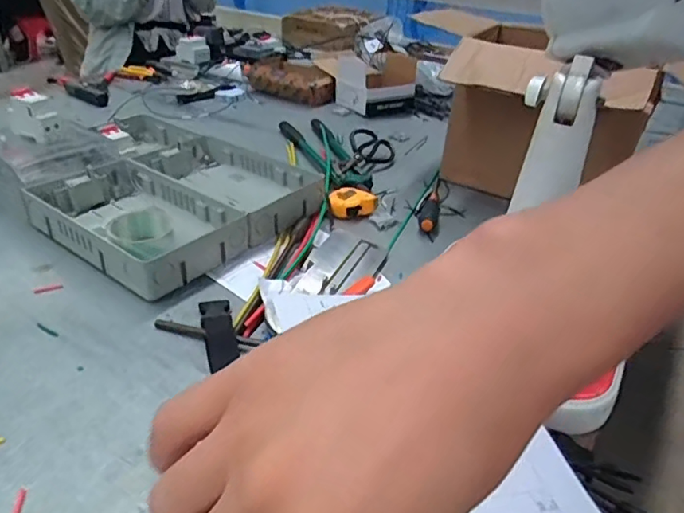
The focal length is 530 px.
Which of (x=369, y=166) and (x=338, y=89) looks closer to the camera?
(x=369, y=166)

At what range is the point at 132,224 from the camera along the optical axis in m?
0.749

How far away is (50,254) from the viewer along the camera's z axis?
0.740 m

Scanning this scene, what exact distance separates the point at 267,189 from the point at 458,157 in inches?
14.21

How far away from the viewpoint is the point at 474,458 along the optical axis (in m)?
0.156

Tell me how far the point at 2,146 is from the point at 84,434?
21.96 inches

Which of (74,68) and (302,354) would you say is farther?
(74,68)

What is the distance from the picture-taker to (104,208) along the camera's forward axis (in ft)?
2.755

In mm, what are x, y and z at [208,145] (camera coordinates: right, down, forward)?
(-258, -214, 1021)

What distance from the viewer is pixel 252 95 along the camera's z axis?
1432mm

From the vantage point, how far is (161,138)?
1.090 metres

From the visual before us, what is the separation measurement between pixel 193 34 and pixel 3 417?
1442 millimetres

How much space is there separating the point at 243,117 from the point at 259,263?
0.611 m

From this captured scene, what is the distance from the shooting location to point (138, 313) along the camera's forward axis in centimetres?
65.3

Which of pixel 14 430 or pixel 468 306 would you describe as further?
pixel 14 430

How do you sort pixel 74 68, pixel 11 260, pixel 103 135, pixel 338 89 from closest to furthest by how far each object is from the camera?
1. pixel 11 260
2. pixel 103 135
3. pixel 338 89
4. pixel 74 68

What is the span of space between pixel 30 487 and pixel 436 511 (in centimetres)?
44.7

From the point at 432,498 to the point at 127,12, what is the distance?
1.955 meters

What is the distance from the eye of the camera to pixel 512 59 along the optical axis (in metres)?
0.822

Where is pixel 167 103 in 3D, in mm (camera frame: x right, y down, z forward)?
(-426, -373, 1293)

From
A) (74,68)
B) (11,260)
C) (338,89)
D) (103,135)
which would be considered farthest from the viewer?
(74,68)

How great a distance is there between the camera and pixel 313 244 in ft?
2.697

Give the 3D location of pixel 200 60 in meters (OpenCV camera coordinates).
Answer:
(-0.431, -0.597, 1.608)
